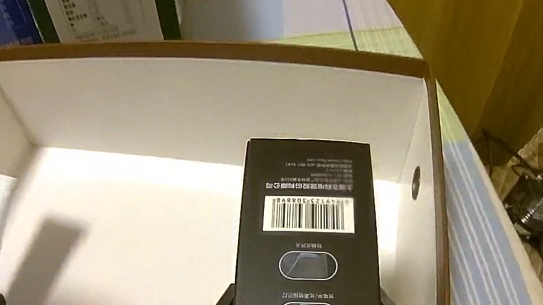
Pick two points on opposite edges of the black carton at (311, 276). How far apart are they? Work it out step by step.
Actual span ≈ 3.7 cm
Endpoints: (236, 276), (378, 276)
Span in the image = 378 - 236 = 142 px
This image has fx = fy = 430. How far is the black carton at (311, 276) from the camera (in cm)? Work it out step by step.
Distance from the camera = focal length * actual span / span in the image = 430 * 3.7 / 142 = 11.2 cm
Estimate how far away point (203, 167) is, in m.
0.331
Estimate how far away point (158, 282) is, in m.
0.277
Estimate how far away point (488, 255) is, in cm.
29.1
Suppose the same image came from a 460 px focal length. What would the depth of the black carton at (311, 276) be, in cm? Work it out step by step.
Distance from the camera = focal length * actual span / span in the image = 460 * 3.7 / 142 = 12.0 cm
